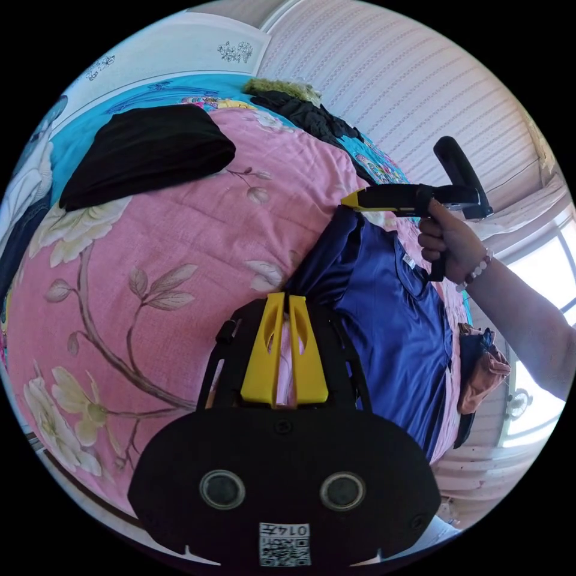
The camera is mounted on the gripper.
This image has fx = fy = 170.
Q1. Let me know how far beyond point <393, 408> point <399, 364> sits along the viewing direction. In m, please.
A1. 0.034m

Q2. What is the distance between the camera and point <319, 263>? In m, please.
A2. 0.204m

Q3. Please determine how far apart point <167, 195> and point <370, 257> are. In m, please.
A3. 0.325m

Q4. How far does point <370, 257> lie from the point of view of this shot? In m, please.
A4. 0.278m

